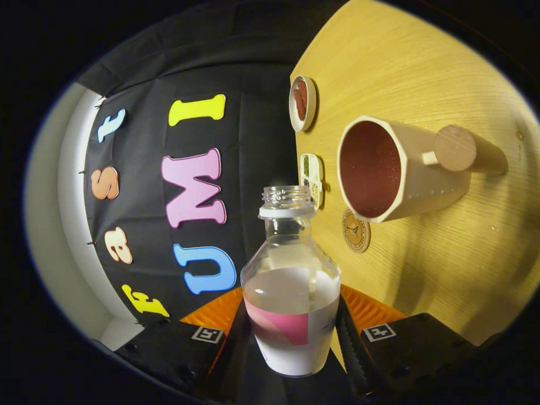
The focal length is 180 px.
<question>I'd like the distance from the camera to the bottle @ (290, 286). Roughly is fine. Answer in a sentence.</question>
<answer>Its depth is about 9 cm.</answer>
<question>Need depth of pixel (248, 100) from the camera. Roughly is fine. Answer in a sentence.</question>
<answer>It's 74 cm away.</answer>
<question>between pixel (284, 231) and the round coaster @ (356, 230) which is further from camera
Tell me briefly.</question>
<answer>The round coaster @ (356, 230), by depth.</answer>
